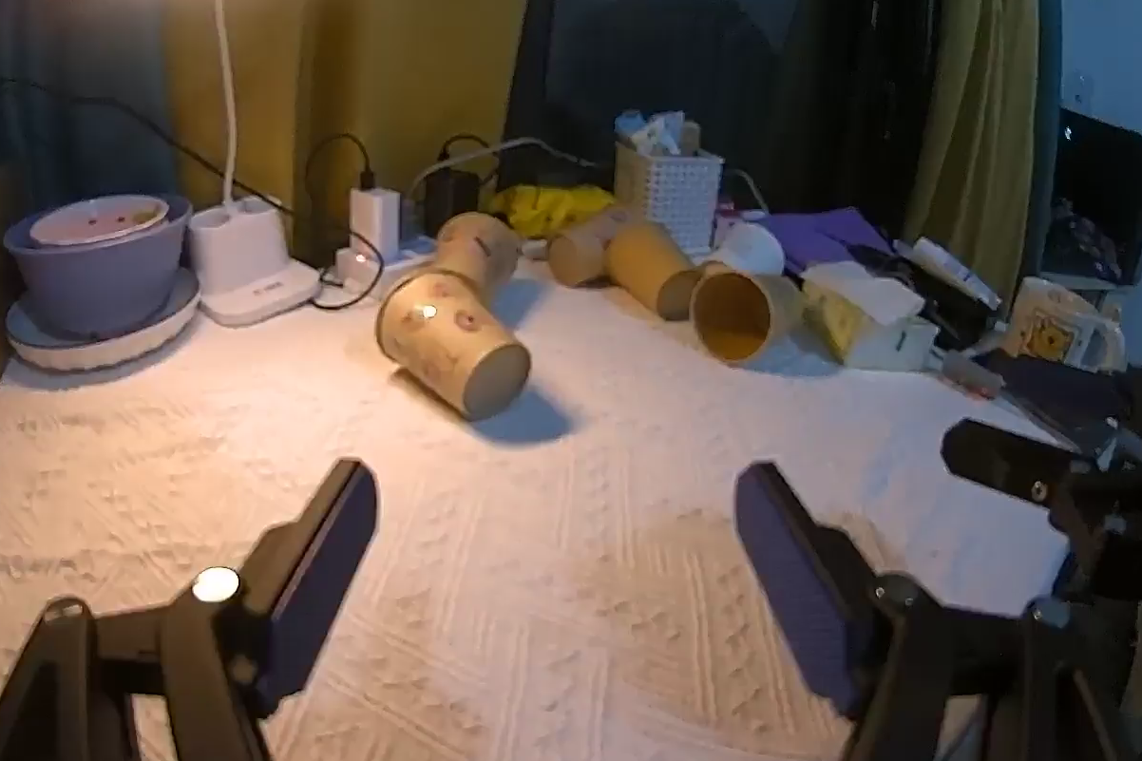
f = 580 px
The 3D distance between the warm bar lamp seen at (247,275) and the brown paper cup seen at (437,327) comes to 22.9 cm.
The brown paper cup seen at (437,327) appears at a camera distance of 33.5 cm.
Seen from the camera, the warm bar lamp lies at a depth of 44.8 cm.
